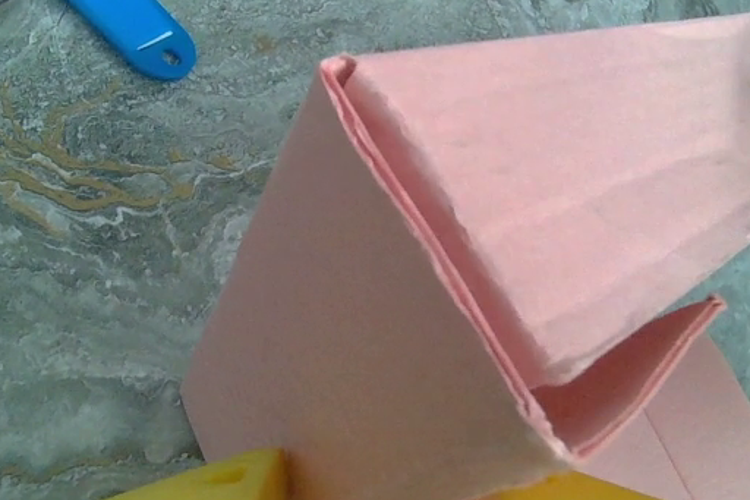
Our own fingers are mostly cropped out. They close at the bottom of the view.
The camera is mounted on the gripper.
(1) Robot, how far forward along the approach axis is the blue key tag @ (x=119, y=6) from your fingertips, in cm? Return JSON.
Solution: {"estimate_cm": 10.4}
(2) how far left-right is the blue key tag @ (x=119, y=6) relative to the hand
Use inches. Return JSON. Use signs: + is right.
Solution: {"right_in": -2.8}
